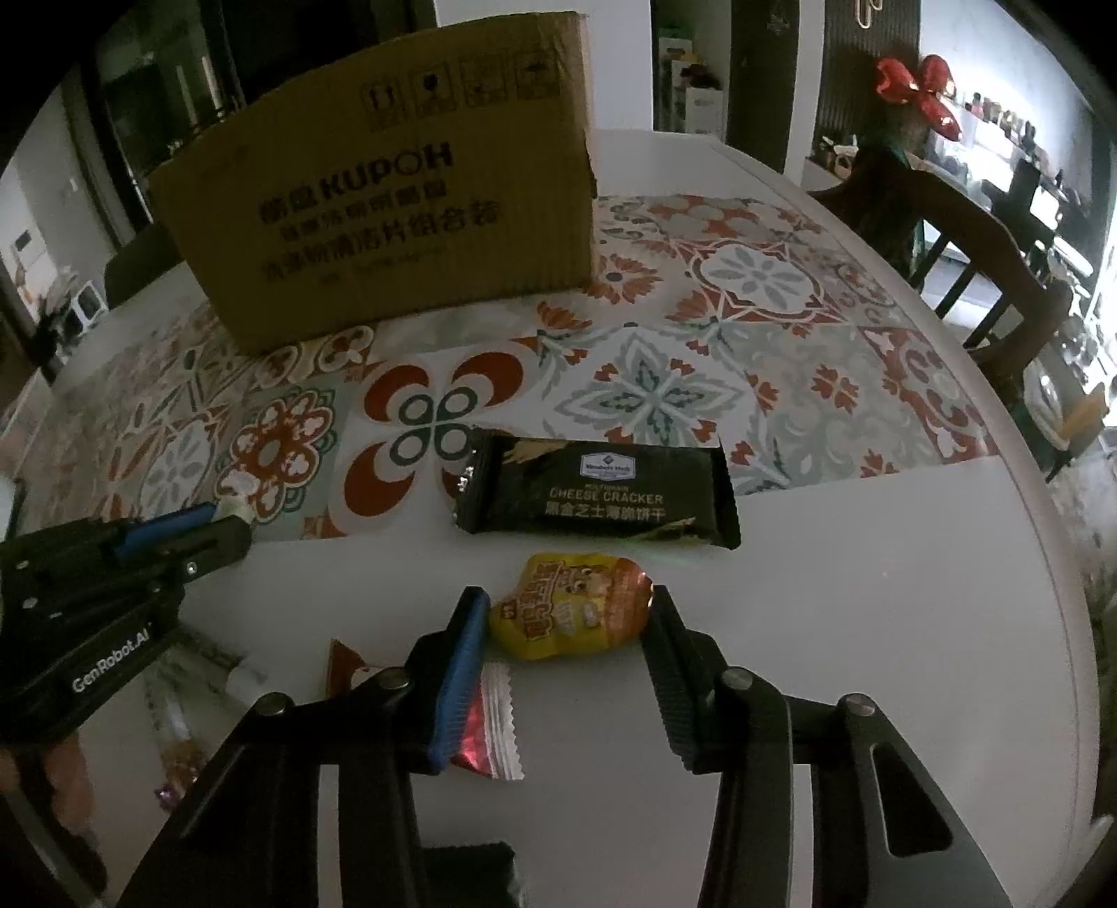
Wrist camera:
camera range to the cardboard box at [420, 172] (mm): 144
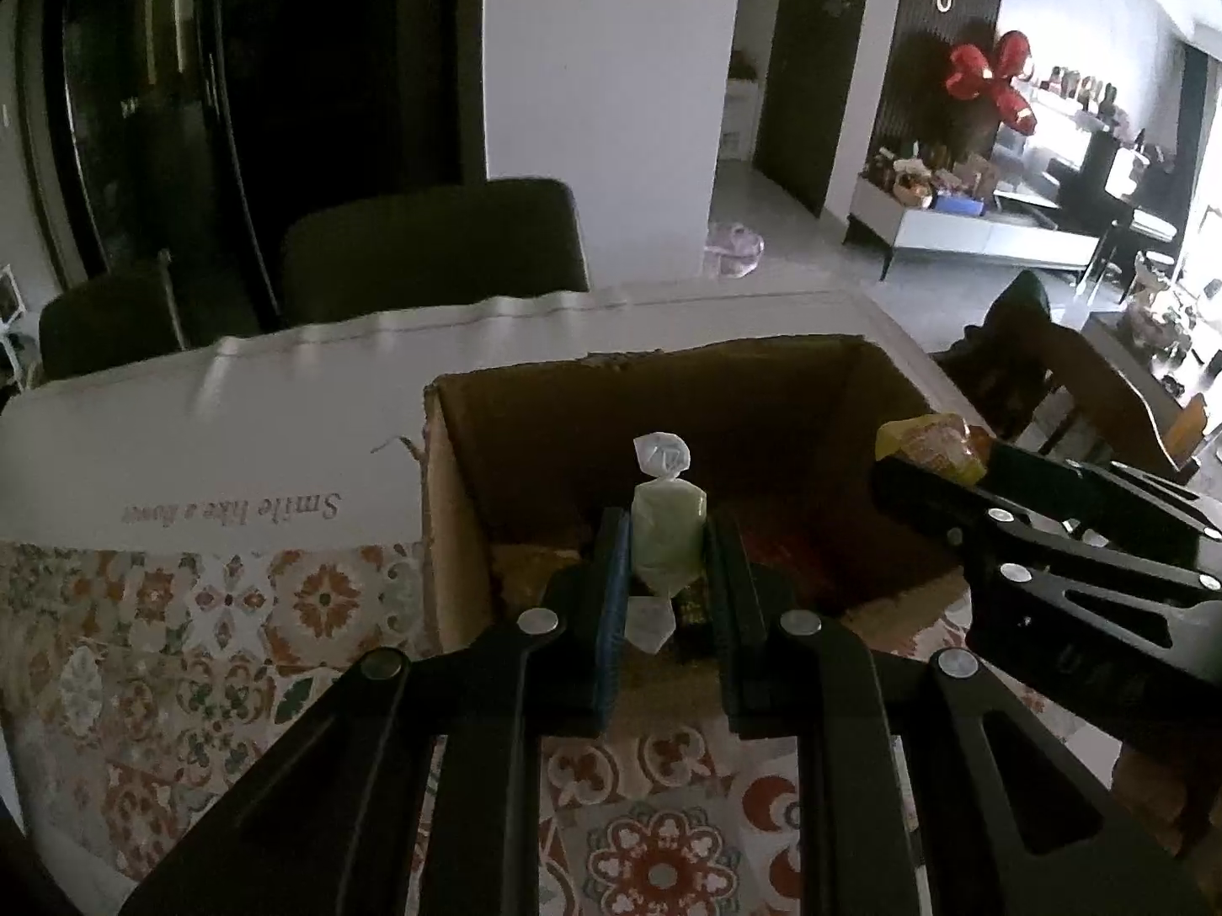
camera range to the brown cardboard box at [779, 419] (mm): 294
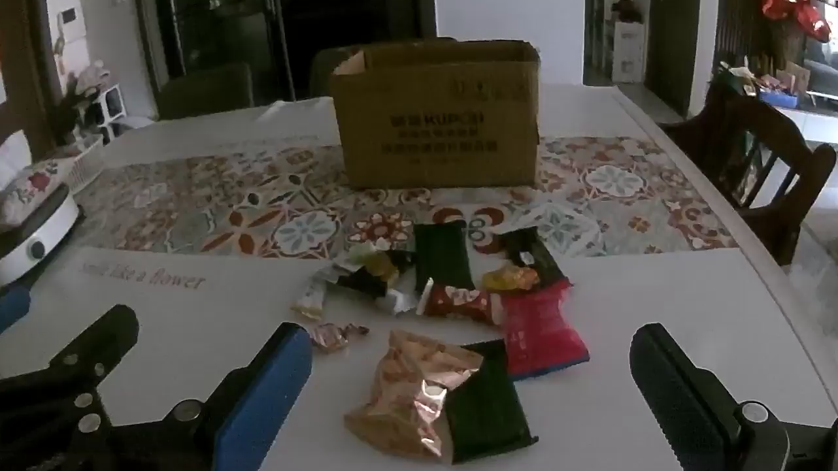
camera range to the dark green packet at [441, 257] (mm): 356
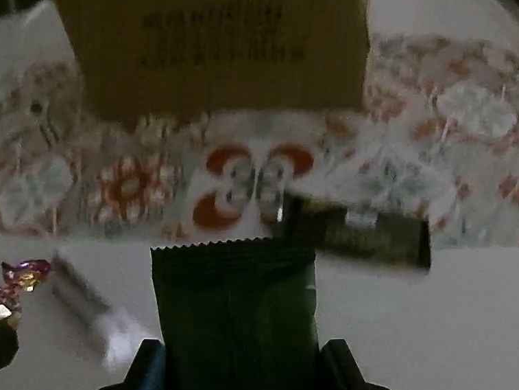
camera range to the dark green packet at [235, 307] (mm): 118
